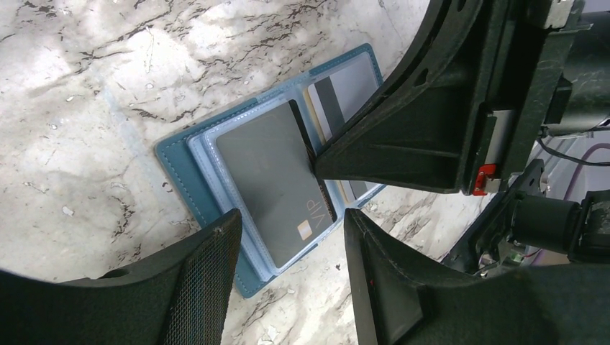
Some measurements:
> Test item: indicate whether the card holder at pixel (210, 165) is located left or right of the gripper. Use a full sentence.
Aligning the TCP with the card holder at pixel (210, 165) requires a shift to the left.
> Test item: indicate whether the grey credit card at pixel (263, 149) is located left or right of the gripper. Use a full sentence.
Aligning the TCP with the grey credit card at pixel (263, 149) requires a shift to the left.
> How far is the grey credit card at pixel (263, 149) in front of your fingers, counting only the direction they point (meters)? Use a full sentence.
The forward offset of the grey credit card at pixel (263, 149) from the gripper's fingertips along the gripper's axis is 0.040 m.
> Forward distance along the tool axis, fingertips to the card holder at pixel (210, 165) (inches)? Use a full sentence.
Measured along the approach axis, the fingertips are short of the card holder at pixel (210, 165) by 0.9 in.
